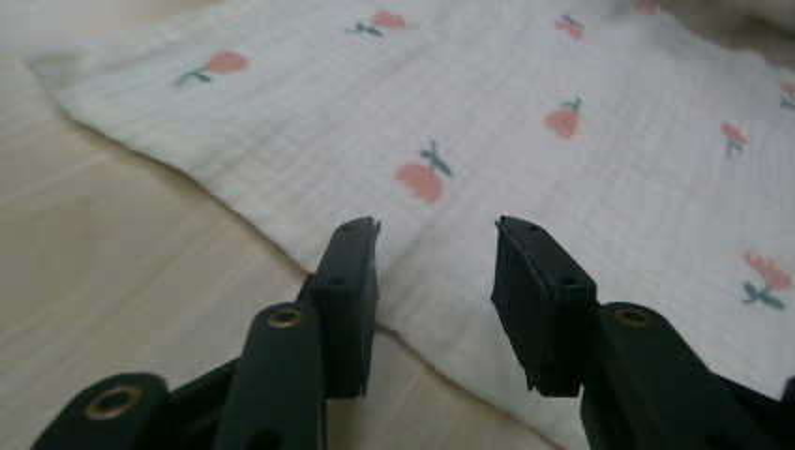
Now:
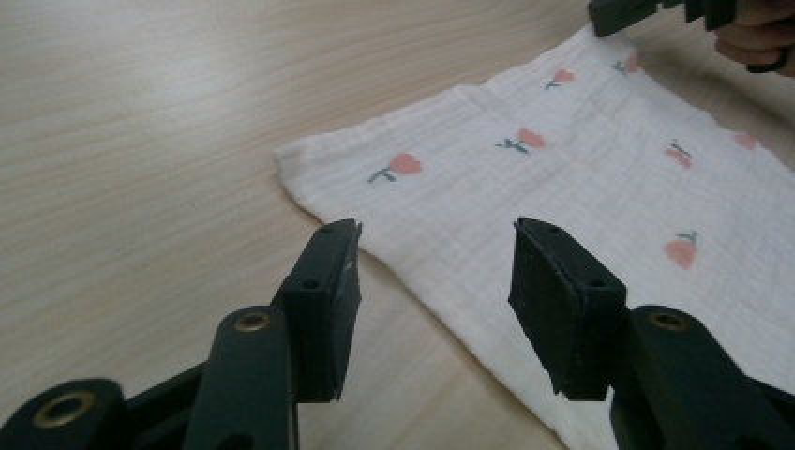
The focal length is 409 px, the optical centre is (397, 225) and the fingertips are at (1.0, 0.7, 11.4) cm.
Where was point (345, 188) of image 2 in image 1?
[142, 94]
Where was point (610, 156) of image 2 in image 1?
[488, 33]
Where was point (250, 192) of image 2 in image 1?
[9, 113]
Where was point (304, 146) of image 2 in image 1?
[83, 50]
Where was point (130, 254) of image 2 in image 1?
out of view
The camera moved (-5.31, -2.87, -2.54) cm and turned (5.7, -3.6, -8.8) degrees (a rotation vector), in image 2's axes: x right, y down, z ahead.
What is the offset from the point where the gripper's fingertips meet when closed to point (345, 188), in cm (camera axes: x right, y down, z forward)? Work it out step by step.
Same point in image 1: (142, 94)
Lens distortion: small
With the camera's turn undone = (142, 94) rotated by (-5.7, 3.6, 8.8) degrees = (201, 108)
Disparity in x = 201 − 345 = -144 px
Pixels from centre = 201 − 397 = -196 px
Depth = (focal length × move right − pixels from centre × move ahead) ÷ disparity = (409 × (-5.31) − (-196) × (-2.54)) ÷ (-144) = (-2171.79 − 497.84) ÷ (-144) = -2669.63 ÷ (-144) = 18.5 cm
Right of the camera = (x − centre x) × depth ÷ focal length = (345 − 397) × 18.5 ÷ 409 = -2.4 cm
Down from the camera = (y − centre y) × depth ÷ focal length = (188 − 225) × 18.5 ÷ 409 = -1.7 cm
Offset = (right, down, depth) − fingertips = (-2.4, -1.7, 18.5) − (1.0, 0.7, 11.4) = (-3.4, -2.4, 7.1) cm
Between the fingers? no
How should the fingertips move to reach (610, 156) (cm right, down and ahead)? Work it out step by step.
Same point in image 1: (488, 33)
Lens distortion: small
With the camera's turn undone = (488, 33) rotated by (-5.7, 3.6, 8.8) degrees = (536, 95)
Disparity in x = 536 − 610 = -74 px
Pixels from centre = 536 − 397 = 139 px
Depth = (focal length × move right − pixels from centre × move ahead) ÷ disparity = (409 × (-5.31) − 139 × (-2.54)) ÷ (-74) = (-2171.79 − (-353.06)) ÷ (-74) = -1818.73 ÷ (-74) = 24.6 cm
Right of the camera = (x − centre x) × depth ÷ focal length = (610 − 397) × 24.6 ÷ 409 = 12.8 cm
Down from the camera = (y − centre y) × depth ÷ focal length = (156 − 225) × 24.6 ÷ 409 = -4.2 cm
Offset = (right, down, depth) − fingertips = (12.8, -4.2, 24.6) − (1.0, 0.7, 11.4) = (11.8, -4.9, 13.2) cm
Between the fingers? no
